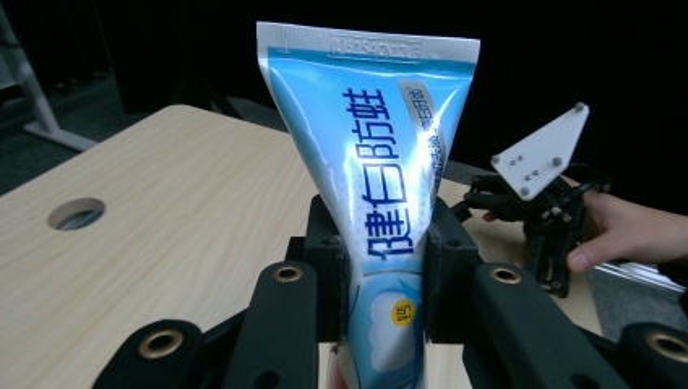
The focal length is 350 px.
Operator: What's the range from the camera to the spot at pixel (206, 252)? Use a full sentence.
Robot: From the lens, the spot at pixel (206, 252) is about 340 millimeters away.
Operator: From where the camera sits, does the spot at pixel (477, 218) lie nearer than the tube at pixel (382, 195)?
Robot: no
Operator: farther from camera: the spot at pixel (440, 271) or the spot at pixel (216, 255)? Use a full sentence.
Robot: Given the spot at pixel (440, 271) and the spot at pixel (216, 255), the farther one from the lens is the spot at pixel (216, 255).
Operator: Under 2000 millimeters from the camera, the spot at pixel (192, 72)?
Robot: yes
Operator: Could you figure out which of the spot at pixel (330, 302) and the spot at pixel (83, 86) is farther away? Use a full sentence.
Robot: Between the spot at pixel (330, 302) and the spot at pixel (83, 86), the greater distance from the camera belongs to the spot at pixel (83, 86).
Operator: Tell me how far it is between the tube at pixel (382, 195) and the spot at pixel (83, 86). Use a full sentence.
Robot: The 3D distance between the tube at pixel (382, 195) and the spot at pixel (83, 86) comes to 2417 millimeters.
